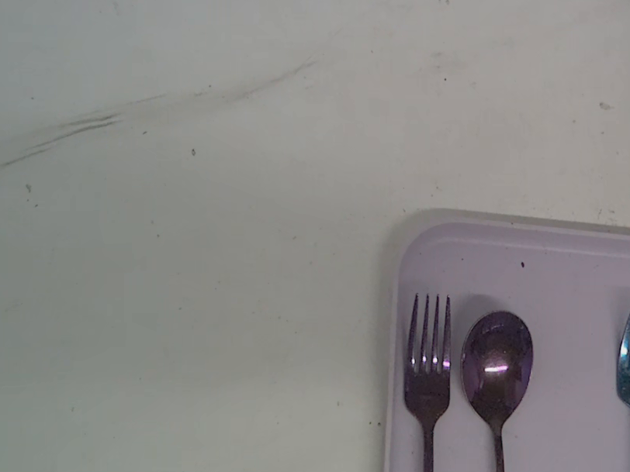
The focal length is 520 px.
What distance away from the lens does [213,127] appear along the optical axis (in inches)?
11.59

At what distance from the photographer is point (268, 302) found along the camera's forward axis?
0.271 meters

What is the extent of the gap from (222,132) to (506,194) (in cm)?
15.7

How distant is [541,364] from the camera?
26.1cm

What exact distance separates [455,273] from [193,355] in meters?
0.137

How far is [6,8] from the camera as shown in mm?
307

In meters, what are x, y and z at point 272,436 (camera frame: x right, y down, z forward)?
(-0.019, 0.090, 0.254)

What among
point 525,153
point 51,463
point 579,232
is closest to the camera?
point 51,463

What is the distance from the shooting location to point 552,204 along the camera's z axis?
0.289m

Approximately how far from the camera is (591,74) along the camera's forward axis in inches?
12.29

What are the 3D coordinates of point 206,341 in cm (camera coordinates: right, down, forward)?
(-4.9, 4.8, 26.5)

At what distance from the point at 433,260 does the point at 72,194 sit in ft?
0.579

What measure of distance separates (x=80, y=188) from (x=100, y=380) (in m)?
0.086

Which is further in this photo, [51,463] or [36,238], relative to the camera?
[36,238]

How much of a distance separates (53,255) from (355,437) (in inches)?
6.33

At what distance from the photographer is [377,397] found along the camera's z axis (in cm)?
25.9

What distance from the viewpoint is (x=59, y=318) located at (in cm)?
26.8

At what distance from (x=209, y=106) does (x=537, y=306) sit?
20.1cm

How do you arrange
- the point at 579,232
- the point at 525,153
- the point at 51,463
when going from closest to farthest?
the point at 51,463, the point at 579,232, the point at 525,153

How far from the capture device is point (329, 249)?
0.914 ft

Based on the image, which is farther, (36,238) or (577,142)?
(577,142)

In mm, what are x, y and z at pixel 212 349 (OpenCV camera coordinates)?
(-46, 52, 264)
